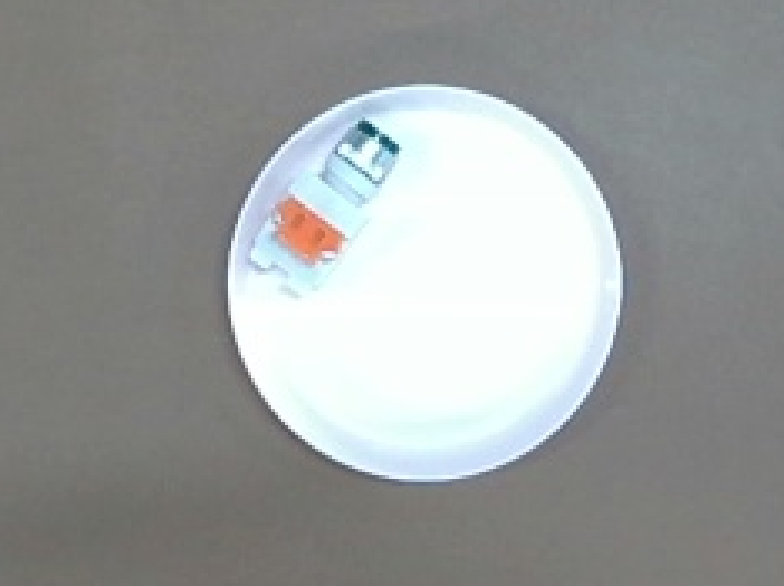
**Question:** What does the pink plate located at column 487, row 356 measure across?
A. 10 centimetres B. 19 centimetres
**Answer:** B.

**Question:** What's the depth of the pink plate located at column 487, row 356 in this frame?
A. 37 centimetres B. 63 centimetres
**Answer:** B.

